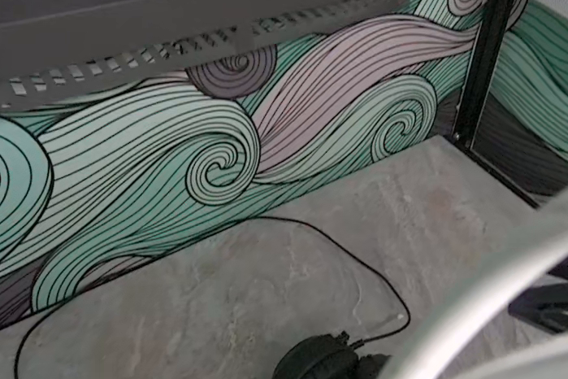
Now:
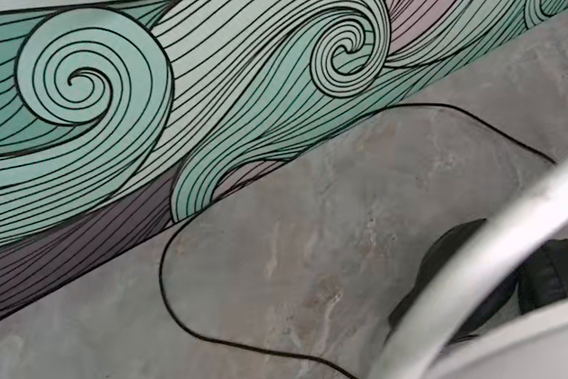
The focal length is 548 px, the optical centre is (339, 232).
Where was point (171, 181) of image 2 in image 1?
[36, 272]
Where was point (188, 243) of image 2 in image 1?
[48, 335]
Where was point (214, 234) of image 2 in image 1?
[77, 327]
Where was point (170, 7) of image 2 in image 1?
[59, 120]
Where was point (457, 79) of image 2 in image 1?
[313, 199]
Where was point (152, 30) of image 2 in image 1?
[39, 137]
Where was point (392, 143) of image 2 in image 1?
[255, 251]
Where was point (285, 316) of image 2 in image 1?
out of view
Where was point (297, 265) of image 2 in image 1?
[159, 362]
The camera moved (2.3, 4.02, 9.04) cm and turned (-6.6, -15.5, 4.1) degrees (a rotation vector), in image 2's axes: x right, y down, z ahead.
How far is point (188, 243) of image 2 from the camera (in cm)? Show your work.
Same point in image 1: (48, 335)
Lens distortion: small, but non-square pixels can throw off triangulation
Depth ≈ 64.4 cm
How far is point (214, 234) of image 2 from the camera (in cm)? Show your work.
Same point in image 1: (77, 327)
Lens distortion: small, but non-square pixels can throw off triangulation
Depth ≈ 64.6 cm
